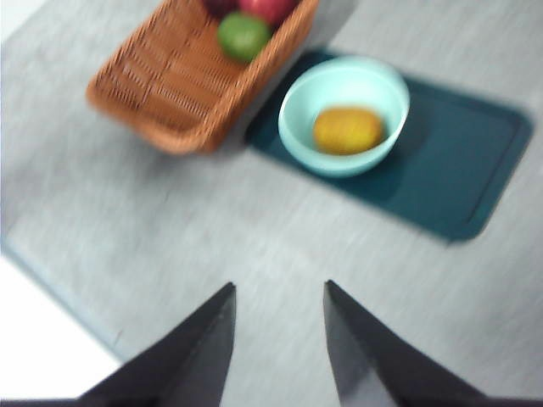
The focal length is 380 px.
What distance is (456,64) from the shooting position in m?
0.427

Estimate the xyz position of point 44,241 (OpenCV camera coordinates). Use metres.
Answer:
(-0.280, 0.047, 0.461)

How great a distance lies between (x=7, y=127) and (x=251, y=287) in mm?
469

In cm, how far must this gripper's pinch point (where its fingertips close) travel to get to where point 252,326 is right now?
25.2

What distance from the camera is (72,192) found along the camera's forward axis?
0.484 metres

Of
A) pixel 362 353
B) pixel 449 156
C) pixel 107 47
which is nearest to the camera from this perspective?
pixel 362 353

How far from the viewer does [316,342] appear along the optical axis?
339mm

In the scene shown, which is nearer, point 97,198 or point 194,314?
point 194,314

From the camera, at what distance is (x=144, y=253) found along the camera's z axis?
42.0 centimetres

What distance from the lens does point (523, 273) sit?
32.3 centimetres

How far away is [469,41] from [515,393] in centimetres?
36.1

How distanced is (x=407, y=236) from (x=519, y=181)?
11.5 centimetres

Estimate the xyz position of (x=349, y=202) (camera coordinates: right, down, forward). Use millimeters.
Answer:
(73, 0, 389)

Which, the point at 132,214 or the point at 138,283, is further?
the point at 132,214

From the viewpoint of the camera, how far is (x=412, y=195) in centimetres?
37.2

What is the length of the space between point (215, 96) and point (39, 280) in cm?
30.1

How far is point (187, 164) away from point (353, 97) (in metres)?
0.207

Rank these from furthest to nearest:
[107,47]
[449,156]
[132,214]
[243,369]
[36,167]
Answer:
[107,47]
[36,167]
[132,214]
[449,156]
[243,369]

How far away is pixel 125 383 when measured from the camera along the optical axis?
2.76 inches

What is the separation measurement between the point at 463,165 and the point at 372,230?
0.354 feet

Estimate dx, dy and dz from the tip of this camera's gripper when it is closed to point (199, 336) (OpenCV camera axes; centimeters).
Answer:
(-1.9, 0.1, -3.7)

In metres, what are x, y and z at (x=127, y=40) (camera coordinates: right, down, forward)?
(-0.191, -0.206, 0.488)

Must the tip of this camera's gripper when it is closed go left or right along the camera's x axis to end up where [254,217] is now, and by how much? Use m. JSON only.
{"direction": "left", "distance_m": 0.026}

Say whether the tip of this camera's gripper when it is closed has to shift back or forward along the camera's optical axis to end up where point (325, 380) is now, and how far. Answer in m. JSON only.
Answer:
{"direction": "forward", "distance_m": 0.201}

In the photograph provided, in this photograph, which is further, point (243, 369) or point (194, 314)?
point (243, 369)

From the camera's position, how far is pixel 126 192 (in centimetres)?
46.3

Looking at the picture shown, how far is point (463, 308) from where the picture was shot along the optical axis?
32.2 cm
